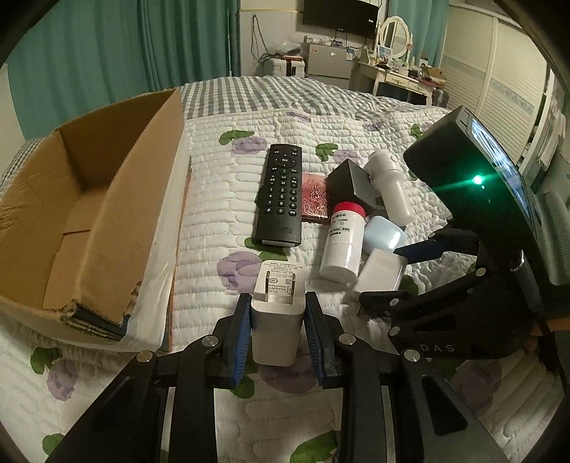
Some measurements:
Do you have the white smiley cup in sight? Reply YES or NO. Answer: NO
Give a pixel on any box, and its distance along the optical axis in centimetres. Answer N/A if you can't see it. Answer: [89, 220], 19 cm
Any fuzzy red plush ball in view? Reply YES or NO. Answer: NO
